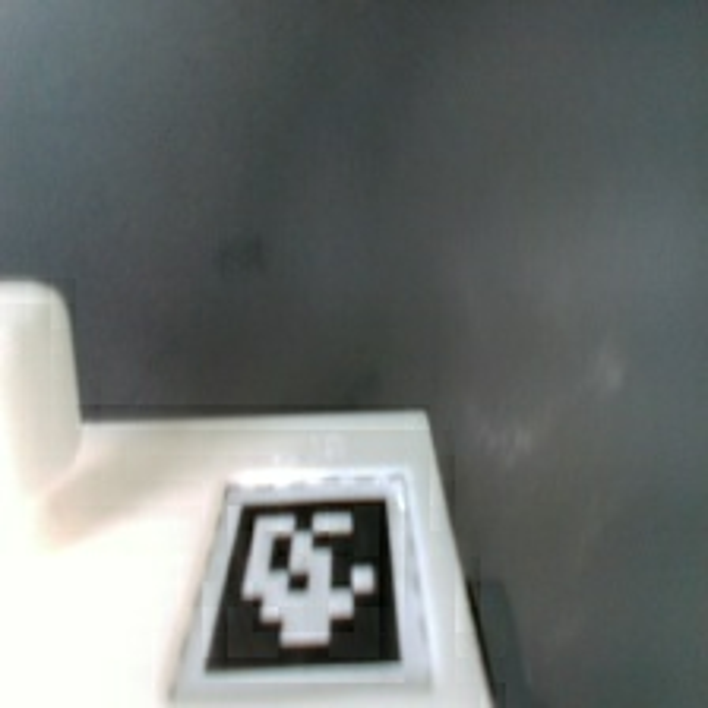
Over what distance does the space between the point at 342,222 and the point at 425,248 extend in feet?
0.077

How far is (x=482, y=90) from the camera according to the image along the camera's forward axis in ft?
0.432

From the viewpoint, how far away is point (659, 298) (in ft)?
0.481

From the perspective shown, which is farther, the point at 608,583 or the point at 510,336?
the point at 608,583

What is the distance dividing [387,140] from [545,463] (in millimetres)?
76

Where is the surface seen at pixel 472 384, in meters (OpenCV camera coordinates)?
(0.034, 0.006, 0.150)

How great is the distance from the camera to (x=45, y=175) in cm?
13.1

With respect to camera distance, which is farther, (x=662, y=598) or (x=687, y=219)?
(x=662, y=598)

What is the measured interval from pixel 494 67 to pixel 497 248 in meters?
0.028

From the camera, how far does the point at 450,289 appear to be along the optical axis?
0.143 metres

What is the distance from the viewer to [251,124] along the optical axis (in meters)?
0.131

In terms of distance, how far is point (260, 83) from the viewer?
0.129 meters

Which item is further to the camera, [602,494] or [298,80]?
[602,494]

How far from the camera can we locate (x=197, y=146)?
131 mm

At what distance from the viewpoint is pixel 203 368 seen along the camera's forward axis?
145 millimetres

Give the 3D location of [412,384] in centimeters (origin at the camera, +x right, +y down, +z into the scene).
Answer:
(1.6, 0.6, 14.9)

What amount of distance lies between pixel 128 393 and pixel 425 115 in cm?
9.5

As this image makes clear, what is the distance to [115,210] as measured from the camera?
134 mm

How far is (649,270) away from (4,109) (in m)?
0.176

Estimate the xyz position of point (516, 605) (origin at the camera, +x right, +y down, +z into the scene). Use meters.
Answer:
(0.053, 0.048, 0.168)

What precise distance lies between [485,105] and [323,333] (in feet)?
0.185
